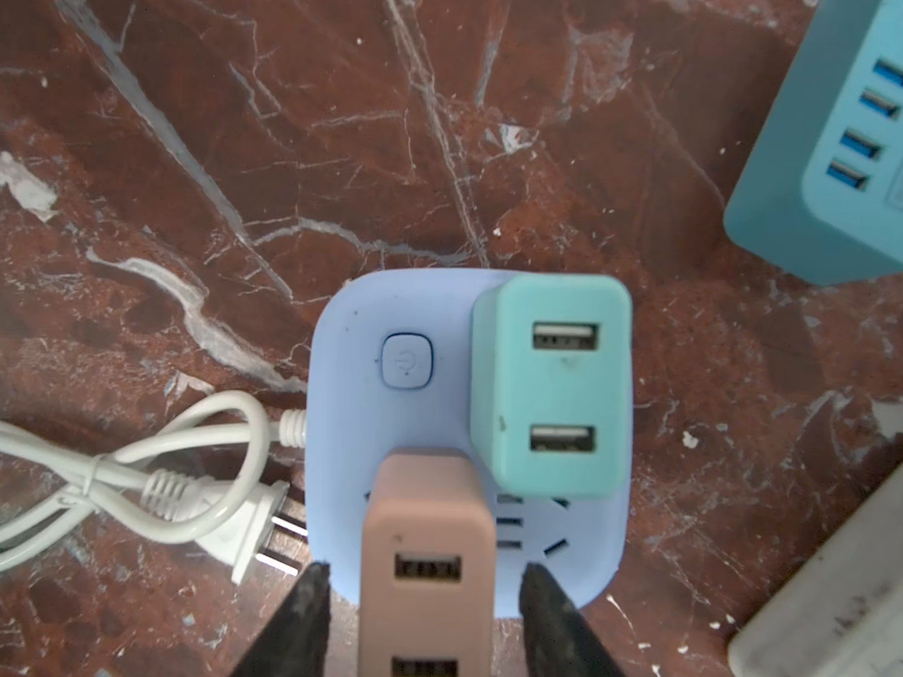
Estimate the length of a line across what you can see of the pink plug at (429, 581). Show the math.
Real span ≈ 2.5 cm
Edge pixels: (361, 578), (494, 584)
Span in pixels = sqrt((494 - 361)^2 + (584 - 578)^2) = 133 px
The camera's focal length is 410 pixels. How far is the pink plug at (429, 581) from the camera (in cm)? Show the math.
Distance from the camera = focal length * real span / span in pixels = 410 * 2.5 / 133 = 7.7 cm
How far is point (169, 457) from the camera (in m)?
0.15
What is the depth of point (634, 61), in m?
0.15
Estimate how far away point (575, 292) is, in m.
0.08
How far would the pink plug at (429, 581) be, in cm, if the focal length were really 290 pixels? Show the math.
Distance from the camera = focal length * real span / span in pixels = 290 * 2.5 / 133 = 5.5 cm
